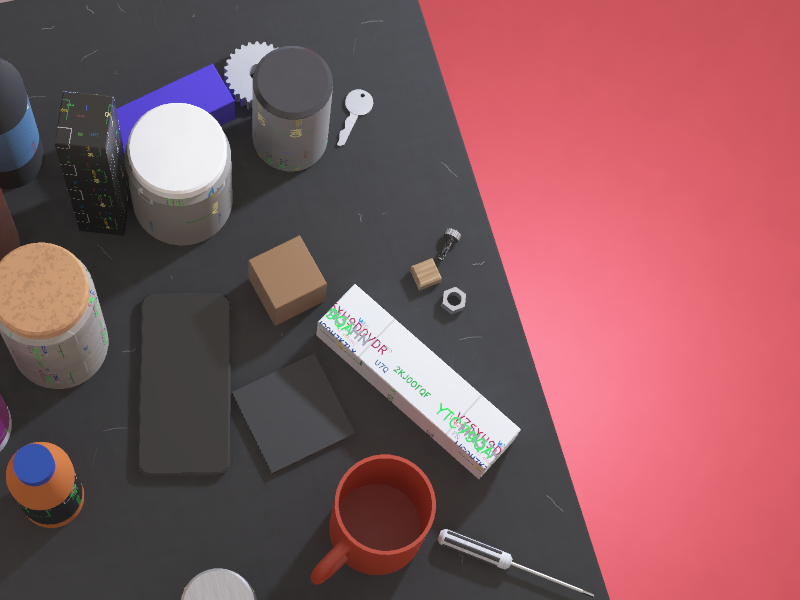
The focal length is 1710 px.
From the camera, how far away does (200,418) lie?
4.661 ft

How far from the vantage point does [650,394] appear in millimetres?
2233

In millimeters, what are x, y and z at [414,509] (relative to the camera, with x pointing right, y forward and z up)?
(12, 1416, -174)

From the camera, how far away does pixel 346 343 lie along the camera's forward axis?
4.650 ft

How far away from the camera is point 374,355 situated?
1.416m

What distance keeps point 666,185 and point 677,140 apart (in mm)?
70

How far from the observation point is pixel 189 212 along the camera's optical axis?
1396 millimetres

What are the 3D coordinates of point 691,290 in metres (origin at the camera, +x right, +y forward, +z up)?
(0.390, 2.282, 0.013)

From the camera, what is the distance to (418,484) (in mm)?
1354

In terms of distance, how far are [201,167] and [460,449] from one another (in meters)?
0.312

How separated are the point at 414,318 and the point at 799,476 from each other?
92.5 centimetres

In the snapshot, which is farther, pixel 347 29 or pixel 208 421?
pixel 347 29

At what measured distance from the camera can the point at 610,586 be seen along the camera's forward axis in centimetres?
215.2

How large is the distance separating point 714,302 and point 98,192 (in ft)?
3.686

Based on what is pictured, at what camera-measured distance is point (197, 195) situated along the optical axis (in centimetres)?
137.8

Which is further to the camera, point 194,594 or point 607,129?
point 607,129

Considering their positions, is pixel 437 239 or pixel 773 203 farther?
pixel 773 203
